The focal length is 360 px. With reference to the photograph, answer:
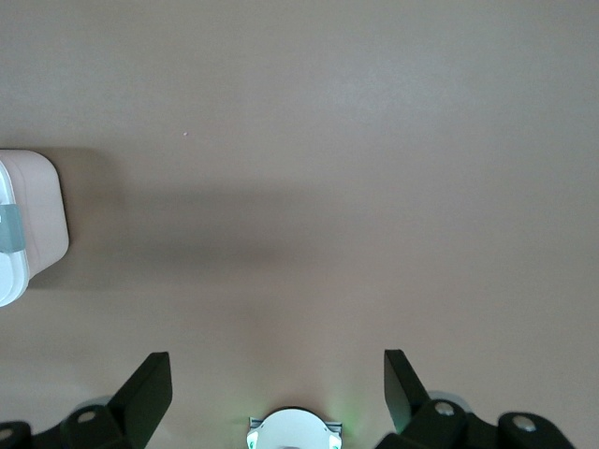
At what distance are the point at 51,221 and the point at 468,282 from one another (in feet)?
2.31

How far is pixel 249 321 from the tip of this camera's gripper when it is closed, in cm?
52.4

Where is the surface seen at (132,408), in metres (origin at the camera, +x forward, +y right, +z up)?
(0.116, -0.055, -0.059)

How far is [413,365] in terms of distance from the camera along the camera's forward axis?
67.6cm

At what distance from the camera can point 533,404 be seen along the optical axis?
686 millimetres

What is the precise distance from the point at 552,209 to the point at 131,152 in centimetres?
70.4

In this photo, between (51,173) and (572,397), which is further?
(572,397)

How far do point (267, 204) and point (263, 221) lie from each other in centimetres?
3.0

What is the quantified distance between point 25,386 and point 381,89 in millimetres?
886

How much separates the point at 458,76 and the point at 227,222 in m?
0.43

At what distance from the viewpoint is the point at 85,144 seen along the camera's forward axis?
23.60 inches

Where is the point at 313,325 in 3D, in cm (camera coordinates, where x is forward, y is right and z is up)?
(66.4, 2.1, -18.2)

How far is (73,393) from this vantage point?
728 mm

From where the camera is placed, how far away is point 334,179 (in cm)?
59.6

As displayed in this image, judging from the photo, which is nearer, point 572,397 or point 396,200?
point 396,200

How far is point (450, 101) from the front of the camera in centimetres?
55.8

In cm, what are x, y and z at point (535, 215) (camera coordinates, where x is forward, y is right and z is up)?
(59.6, 38.9, 1.7)

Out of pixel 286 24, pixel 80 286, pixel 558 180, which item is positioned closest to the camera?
pixel 286 24

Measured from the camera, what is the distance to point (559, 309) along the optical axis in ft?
2.08

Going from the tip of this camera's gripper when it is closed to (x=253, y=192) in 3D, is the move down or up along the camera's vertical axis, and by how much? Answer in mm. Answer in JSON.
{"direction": "up", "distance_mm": 116}

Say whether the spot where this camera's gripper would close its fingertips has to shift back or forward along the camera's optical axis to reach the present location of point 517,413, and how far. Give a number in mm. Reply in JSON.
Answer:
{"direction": "back", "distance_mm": 62}

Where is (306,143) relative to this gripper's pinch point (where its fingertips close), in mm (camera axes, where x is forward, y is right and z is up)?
(420, 18, 193)

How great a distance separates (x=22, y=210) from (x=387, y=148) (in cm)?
54.6

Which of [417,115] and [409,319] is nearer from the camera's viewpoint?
[417,115]

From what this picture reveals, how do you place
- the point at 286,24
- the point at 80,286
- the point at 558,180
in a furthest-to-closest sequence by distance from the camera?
the point at 80,286 > the point at 558,180 > the point at 286,24

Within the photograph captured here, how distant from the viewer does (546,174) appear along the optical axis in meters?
0.58

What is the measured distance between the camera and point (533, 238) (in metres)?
0.61
